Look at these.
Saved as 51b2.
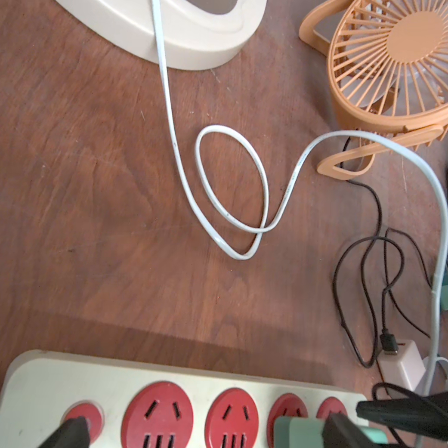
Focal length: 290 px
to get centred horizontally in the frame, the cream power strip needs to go right.
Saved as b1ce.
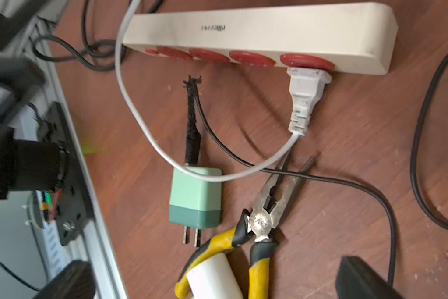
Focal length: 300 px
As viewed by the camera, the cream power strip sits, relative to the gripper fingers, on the right.
